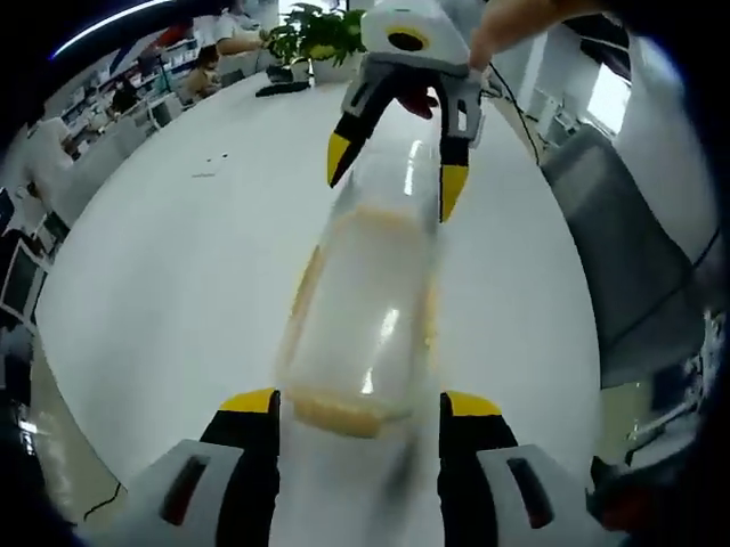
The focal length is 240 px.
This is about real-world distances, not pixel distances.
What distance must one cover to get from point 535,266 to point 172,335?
1.311ft

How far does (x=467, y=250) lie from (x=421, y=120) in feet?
1.15

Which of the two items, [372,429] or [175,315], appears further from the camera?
[175,315]

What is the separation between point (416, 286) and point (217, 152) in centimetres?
43.0

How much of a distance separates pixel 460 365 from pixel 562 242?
25.3 cm

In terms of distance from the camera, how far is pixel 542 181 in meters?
0.33

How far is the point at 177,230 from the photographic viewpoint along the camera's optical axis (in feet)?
0.82

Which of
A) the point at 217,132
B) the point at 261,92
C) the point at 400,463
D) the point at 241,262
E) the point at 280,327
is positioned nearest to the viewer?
the point at 400,463

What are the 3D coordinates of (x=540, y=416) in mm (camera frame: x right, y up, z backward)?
(162, -121, -148)

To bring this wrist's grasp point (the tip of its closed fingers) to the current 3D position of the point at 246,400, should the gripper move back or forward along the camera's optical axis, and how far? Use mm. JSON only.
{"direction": "back", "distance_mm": 39}

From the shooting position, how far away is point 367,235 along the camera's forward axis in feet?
0.79

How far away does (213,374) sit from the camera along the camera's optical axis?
168mm

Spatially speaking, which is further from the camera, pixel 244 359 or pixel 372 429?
pixel 244 359

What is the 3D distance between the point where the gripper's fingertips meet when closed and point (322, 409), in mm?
62

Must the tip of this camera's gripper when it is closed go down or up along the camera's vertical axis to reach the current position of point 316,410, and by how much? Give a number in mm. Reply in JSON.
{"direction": "down", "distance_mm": 44}

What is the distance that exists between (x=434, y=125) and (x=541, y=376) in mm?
464

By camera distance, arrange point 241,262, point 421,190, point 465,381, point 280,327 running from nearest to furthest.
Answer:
point 465,381 < point 280,327 < point 241,262 < point 421,190

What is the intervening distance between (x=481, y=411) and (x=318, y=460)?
0.413ft

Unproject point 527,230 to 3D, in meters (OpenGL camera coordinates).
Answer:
(0.217, 0.068, -0.255)

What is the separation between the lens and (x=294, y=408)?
159 mm

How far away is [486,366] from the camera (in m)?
0.17

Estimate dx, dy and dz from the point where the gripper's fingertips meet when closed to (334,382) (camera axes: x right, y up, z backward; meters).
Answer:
(-0.017, -0.024, -0.046)

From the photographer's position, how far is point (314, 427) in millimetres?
153

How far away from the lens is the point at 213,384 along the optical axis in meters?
0.16

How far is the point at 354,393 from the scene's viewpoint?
0.17 m

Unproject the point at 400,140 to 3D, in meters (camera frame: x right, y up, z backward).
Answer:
(0.066, 0.236, -0.347)

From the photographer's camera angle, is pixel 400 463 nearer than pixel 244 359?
Yes
